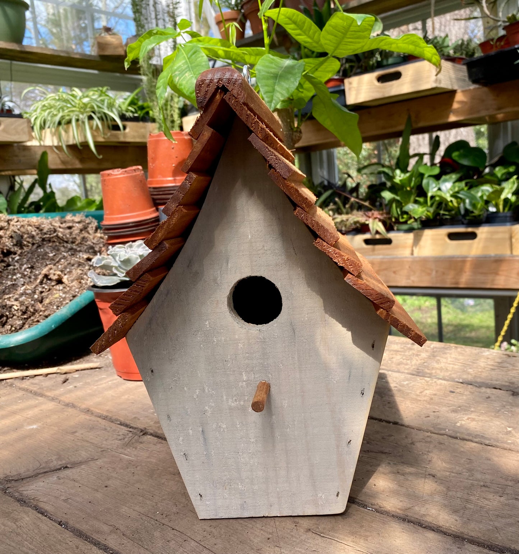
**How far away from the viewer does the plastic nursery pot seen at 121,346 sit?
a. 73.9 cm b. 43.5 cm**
a. 73.9 cm

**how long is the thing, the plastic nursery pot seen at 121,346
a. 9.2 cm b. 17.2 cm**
a. 9.2 cm

